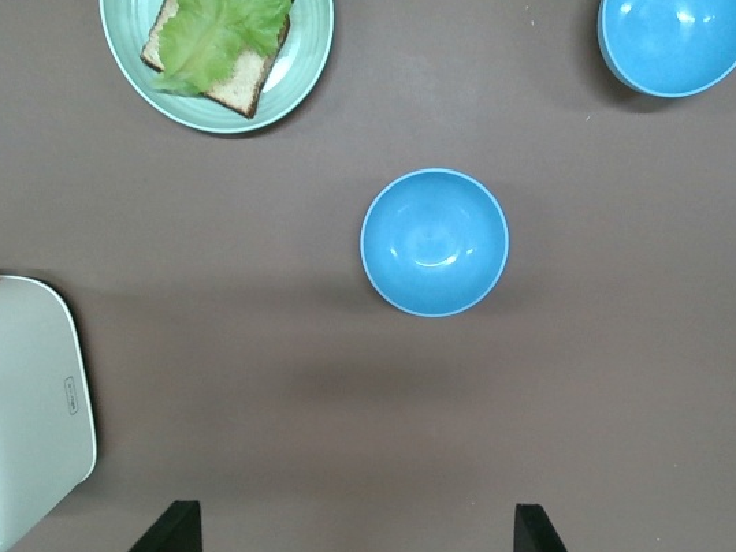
What forward advance puts the fingertips level with the white appliance? Answer in a sentence.
Answer:
The along-axis distance from the fingertips to the white appliance works out to 28.0 centimetres.
What forward advance puts the fingertips level with the blue bowl at pixel column 434, row 239? Answer in a sentence.
Answer:
The along-axis distance from the fingertips to the blue bowl at pixel column 434, row 239 works out to 35.9 centimetres.
What forward advance puts the fingertips level with the lettuce leaf? Answer in a sentence.
Answer:
The along-axis distance from the fingertips to the lettuce leaf works out to 30.8 centimetres.
what's the side-to-side gap from the fingers to the blue bowl at pixel column 434, row 239
Answer in a sentence.
Answer:
The side offset from the fingertips to the blue bowl at pixel column 434, row 239 works out to 4.8 centimetres right.
Find how much the blue bowl at pixel column 434, row 239 is above or below the end effector axis, per the wrist camera. Answer in a sentence.
Answer:
Measured in the wrist cam image, the blue bowl at pixel column 434, row 239's vertical distance from the end effector's aim line is 10.4 centimetres up.
pointing at the lettuce leaf: required horizontal and vertical move
Answer in a sentence.
Answer:
Relative to where the gripper currently aims, the lettuce leaf lies 13.5 centimetres left and 28.8 centimetres up.
